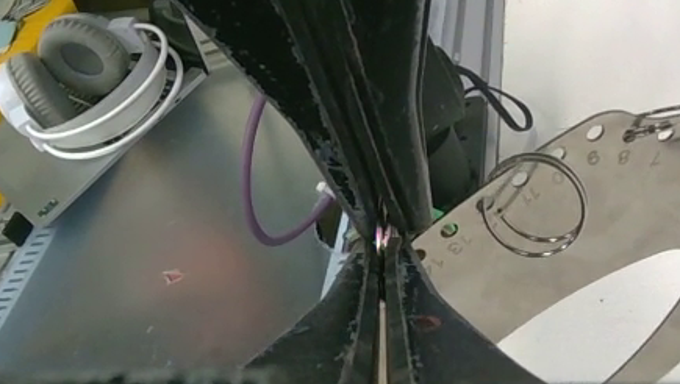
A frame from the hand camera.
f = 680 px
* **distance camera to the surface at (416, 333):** 9.2 cm
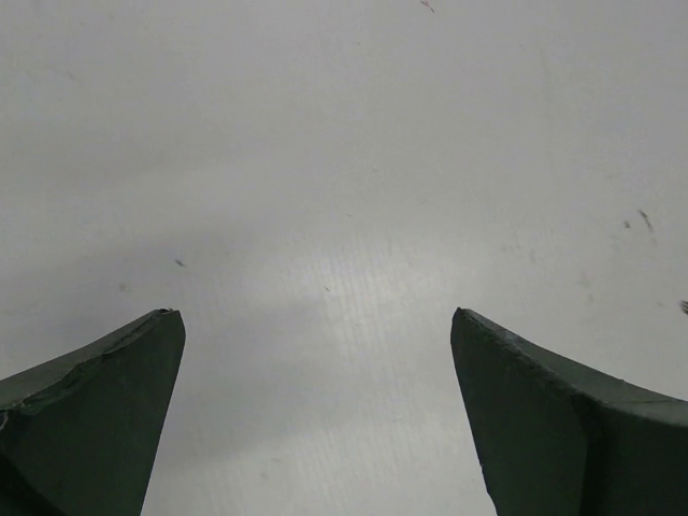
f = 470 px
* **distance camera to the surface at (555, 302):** 31.2 cm
